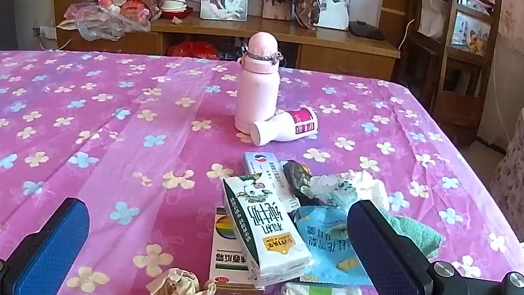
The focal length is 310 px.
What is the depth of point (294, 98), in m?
0.667
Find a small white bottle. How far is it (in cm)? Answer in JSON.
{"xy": [285, 126], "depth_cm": 48.4}
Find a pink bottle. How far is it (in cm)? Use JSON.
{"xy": [258, 82], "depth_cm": 47.7}
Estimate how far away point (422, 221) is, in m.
0.338
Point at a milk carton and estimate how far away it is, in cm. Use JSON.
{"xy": [265, 233], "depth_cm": 25.4}
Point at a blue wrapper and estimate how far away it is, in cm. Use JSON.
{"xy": [323, 243], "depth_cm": 29.9}
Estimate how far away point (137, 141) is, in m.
0.487
